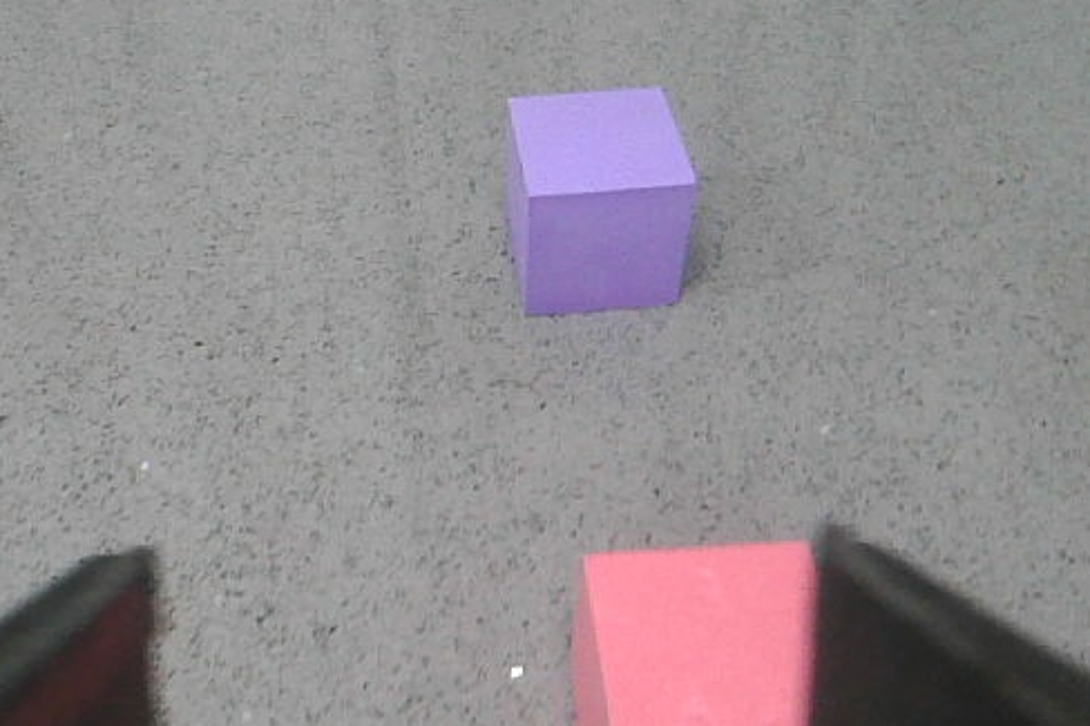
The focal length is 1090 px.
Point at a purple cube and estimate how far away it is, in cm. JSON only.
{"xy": [601, 184], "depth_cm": 38.4}
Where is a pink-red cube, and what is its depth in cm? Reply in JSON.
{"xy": [695, 635], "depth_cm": 26.6}
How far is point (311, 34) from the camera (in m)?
0.564
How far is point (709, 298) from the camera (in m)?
0.429
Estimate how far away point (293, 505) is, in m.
0.366
